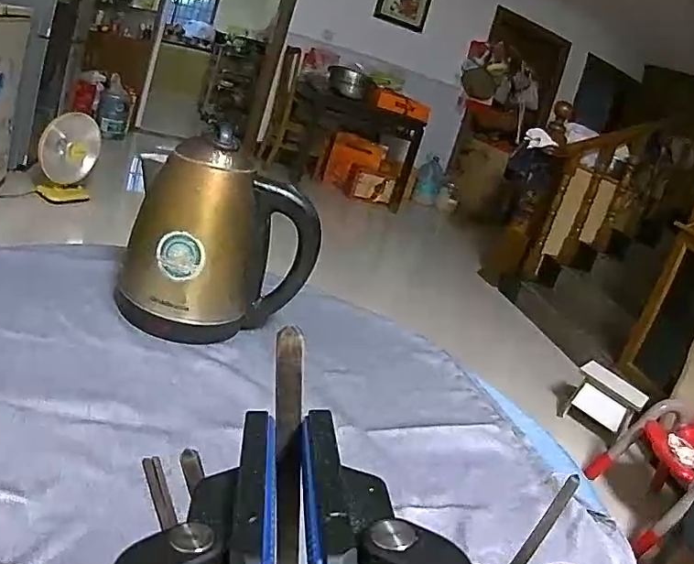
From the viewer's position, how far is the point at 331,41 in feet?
14.879

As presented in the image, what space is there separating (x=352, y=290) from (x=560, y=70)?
13.362 ft

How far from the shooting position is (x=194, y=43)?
14.758 feet

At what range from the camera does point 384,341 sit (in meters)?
0.766

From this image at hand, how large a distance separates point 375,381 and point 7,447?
1.363ft

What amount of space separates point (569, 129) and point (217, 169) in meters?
3.160

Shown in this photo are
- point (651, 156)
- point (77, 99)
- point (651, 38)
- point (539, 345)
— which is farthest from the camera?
point (651, 38)

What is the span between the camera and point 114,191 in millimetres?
2831

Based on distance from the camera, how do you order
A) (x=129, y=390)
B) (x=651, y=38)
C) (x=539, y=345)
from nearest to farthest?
(x=129, y=390)
(x=539, y=345)
(x=651, y=38)

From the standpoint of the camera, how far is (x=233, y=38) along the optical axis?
457.2 cm

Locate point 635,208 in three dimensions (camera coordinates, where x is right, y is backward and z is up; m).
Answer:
(1.983, -3.458, 0.492)

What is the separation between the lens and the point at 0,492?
0.324 meters

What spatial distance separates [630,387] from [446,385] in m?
1.705

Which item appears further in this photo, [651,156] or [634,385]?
[651,156]

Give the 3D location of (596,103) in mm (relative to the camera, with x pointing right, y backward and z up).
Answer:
(2765, -5505, 1910)

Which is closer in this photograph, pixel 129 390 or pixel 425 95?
pixel 129 390

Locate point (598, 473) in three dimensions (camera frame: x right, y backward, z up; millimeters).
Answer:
(869, -1701, -640)

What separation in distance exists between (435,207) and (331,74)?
168.5 centimetres

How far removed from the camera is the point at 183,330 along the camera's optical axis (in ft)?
1.943

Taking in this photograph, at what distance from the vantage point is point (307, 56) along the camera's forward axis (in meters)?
4.432

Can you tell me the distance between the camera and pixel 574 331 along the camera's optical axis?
2767 mm

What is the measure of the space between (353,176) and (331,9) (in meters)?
1.495

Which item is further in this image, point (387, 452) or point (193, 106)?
point (193, 106)
